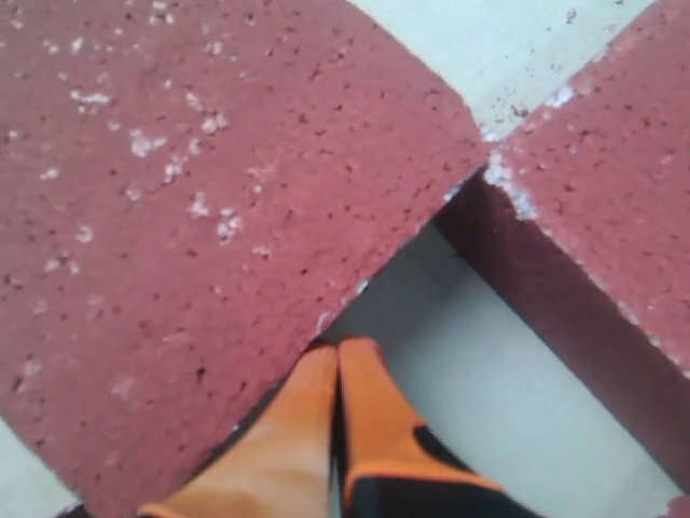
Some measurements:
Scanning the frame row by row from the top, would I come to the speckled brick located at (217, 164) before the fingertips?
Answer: Yes.
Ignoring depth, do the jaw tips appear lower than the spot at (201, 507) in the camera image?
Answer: No.
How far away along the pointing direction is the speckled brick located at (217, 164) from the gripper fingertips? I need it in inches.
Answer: 0.4 in.
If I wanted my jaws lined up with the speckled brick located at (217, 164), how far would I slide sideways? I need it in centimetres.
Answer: 2.7 cm left.
